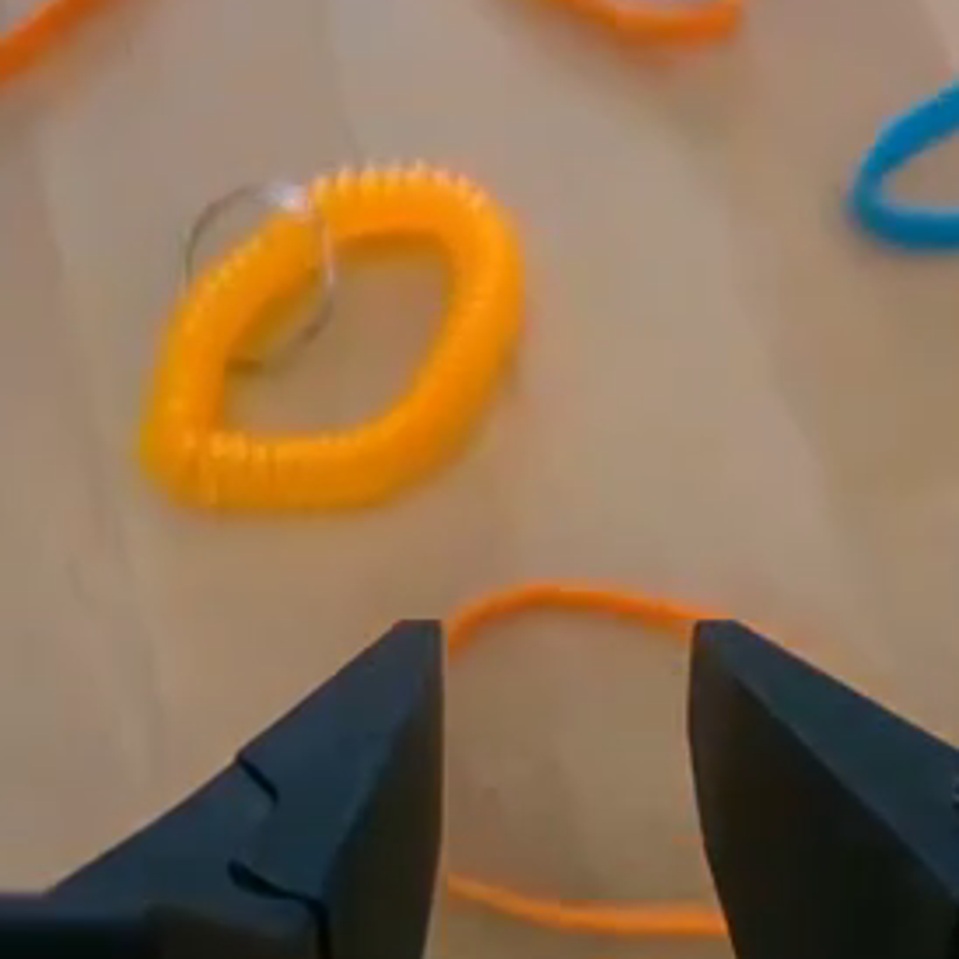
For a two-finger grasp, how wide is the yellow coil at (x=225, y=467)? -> 4.9 cm
